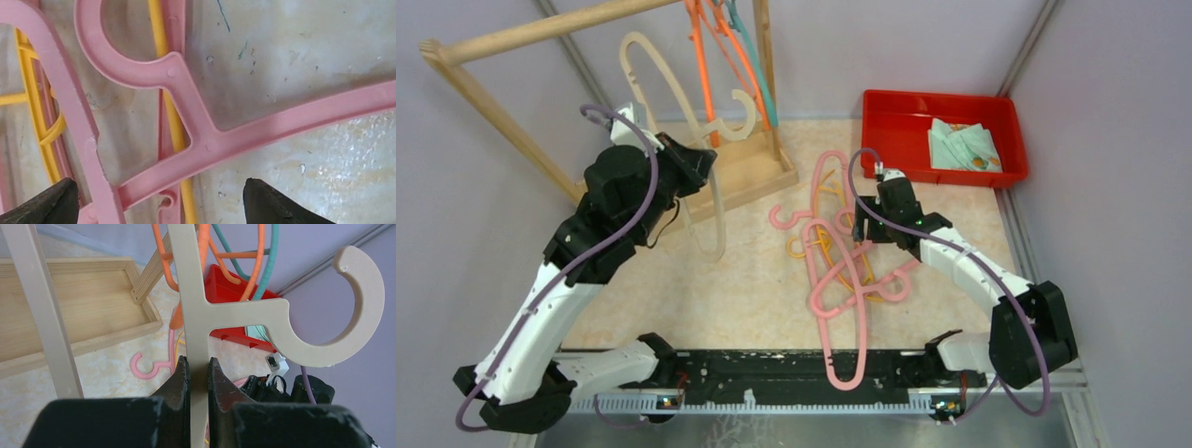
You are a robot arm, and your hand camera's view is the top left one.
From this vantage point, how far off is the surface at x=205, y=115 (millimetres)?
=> 210 mm
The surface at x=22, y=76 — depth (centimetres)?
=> 22.7 cm
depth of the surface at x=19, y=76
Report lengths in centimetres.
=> 24.6 cm
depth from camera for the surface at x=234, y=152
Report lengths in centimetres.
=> 21.0 cm
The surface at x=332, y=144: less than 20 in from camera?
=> yes
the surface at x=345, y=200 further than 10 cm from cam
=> yes
